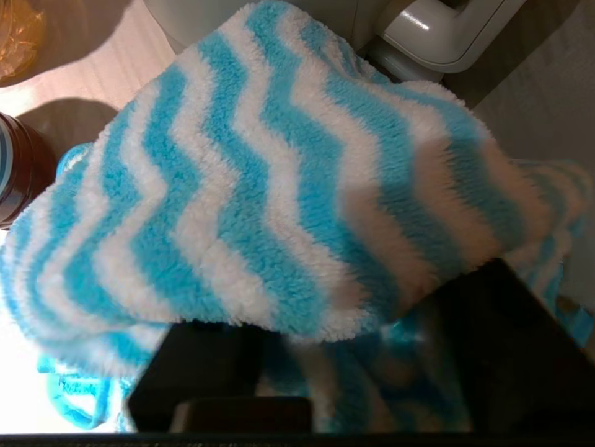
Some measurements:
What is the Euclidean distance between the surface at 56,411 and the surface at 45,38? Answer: ~22.1 cm
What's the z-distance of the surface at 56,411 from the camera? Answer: It's about 22.7 cm away.
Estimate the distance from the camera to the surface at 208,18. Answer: 16.8 cm from the camera.
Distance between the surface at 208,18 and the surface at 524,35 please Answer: approx 12.8 cm
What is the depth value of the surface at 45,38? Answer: About 25.1 cm from the camera.
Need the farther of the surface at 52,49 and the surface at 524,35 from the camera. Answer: I think the surface at 52,49.
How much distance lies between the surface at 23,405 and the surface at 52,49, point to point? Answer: roughly 21.0 cm
